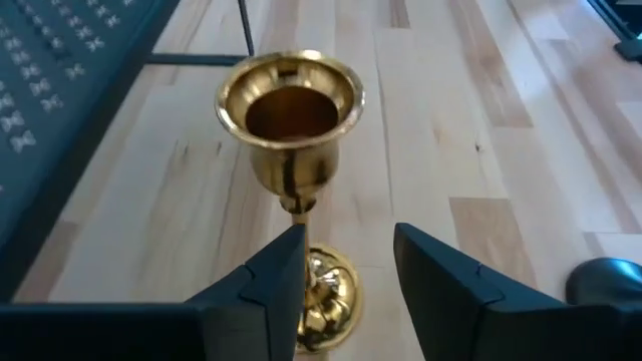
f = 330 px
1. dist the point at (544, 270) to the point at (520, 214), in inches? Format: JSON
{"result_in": 1.8}
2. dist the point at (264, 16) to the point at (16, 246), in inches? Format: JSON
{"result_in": 15.8}
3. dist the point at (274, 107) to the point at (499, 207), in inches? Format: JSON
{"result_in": 8.9}
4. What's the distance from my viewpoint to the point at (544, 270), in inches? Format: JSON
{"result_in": 8.8}
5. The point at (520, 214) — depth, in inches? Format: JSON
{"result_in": 9.8}
